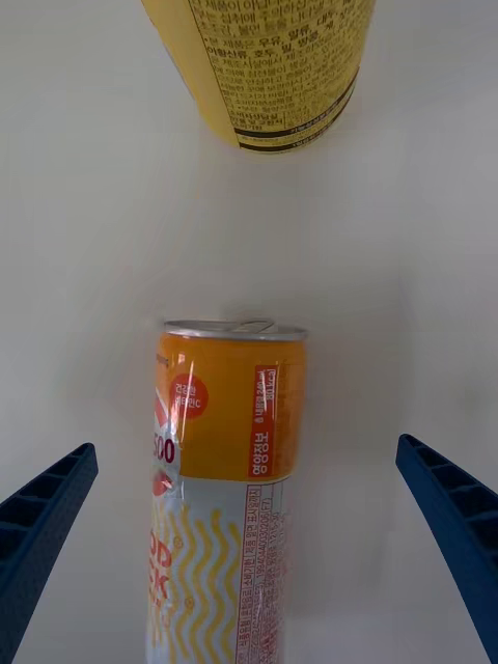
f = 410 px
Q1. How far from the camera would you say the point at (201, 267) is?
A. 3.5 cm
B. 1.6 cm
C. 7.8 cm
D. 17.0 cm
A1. D

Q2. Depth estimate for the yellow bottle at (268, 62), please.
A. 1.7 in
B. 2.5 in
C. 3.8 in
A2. C

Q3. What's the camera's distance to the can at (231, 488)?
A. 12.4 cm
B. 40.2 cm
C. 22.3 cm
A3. A

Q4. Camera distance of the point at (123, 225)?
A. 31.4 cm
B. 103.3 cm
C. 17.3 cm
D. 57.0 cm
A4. C

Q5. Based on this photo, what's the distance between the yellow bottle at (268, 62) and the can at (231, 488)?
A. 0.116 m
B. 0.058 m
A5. A

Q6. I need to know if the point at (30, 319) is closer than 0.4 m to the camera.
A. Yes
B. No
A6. A

